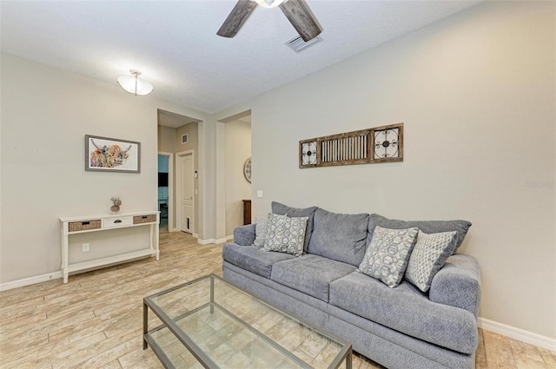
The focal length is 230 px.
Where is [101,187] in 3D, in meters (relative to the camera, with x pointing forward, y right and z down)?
(3.32, -2.59, 0.04)

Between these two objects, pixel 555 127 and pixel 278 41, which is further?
pixel 278 41

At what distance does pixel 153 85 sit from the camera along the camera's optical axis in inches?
135

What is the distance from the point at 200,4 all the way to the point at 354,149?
2.04 metres

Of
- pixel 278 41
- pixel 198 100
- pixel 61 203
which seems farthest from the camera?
pixel 198 100

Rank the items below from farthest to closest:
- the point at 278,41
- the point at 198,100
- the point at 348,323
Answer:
the point at 198,100 > the point at 278,41 > the point at 348,323

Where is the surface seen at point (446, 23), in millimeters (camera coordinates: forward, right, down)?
(2078, 1547, -1479)

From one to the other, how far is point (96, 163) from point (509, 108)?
15.5 ft

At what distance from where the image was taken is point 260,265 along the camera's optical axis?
228 cm

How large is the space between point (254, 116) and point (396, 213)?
104 inches

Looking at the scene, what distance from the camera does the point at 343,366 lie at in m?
1.52

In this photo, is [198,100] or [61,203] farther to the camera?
[198,100]

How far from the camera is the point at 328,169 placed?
2889mm

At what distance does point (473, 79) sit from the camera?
1.96 meters

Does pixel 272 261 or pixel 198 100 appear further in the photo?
pixel 198 100

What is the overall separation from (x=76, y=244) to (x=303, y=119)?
3583 mm

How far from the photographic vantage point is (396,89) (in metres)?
2.37

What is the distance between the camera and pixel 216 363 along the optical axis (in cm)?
121

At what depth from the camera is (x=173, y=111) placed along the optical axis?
4.13 m

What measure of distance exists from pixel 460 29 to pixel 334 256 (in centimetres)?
238

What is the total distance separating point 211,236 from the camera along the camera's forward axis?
4.76 m

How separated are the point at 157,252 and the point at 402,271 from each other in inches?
137

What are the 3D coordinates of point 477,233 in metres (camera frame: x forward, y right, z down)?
(1.93, 1.70, 0.41)
